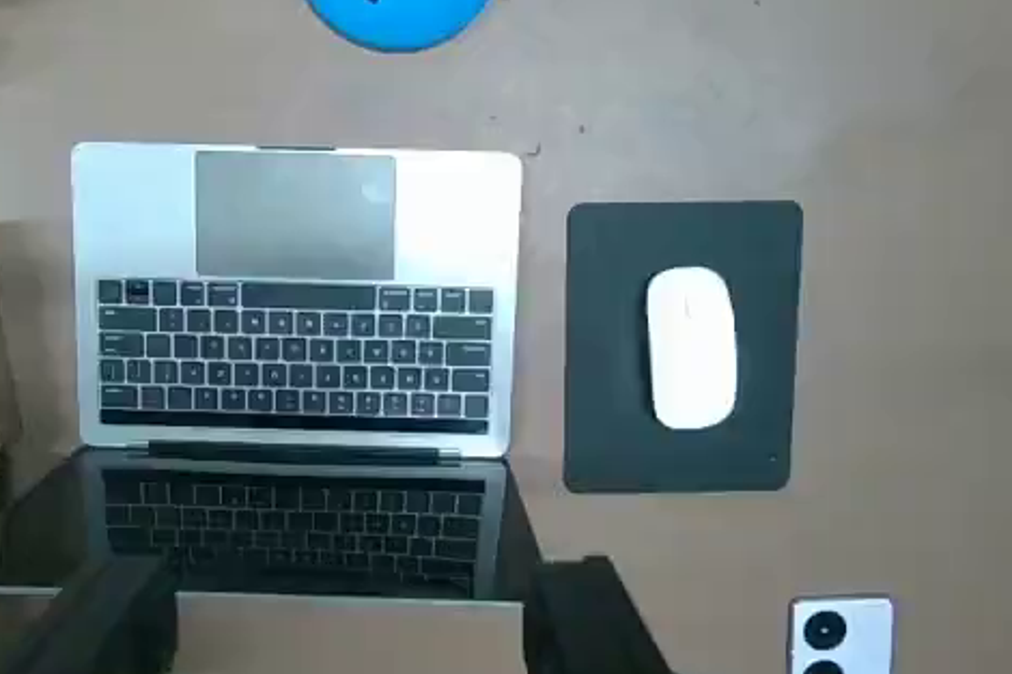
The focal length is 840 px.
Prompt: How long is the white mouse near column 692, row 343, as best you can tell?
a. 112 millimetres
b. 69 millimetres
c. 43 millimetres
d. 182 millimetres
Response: a

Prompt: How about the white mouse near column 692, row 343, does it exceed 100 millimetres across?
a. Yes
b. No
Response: b

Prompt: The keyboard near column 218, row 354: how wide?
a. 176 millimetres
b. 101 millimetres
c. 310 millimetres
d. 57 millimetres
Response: b

